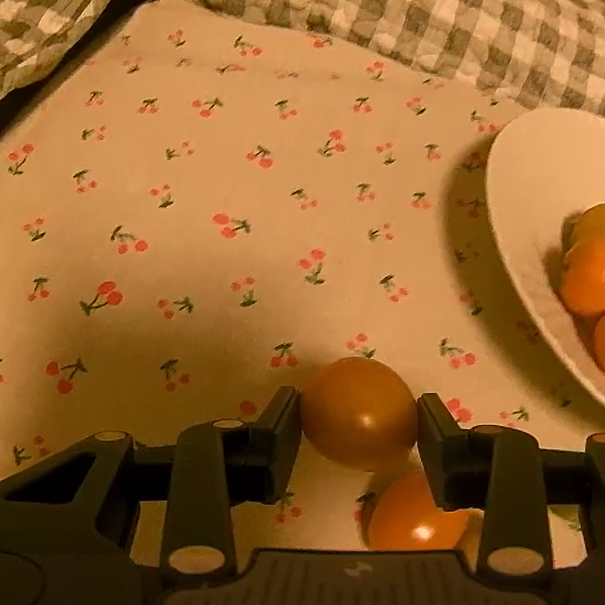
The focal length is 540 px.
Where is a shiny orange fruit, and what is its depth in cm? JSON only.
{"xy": [414, 520], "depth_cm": 15.8}
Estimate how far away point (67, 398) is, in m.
0.173
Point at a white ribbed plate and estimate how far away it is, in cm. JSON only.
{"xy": [524, 188], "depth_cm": 25.8}
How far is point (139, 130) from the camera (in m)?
0.246
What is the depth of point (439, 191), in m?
0.281
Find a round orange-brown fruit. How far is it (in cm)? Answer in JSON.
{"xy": [358, 394], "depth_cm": 14.4}
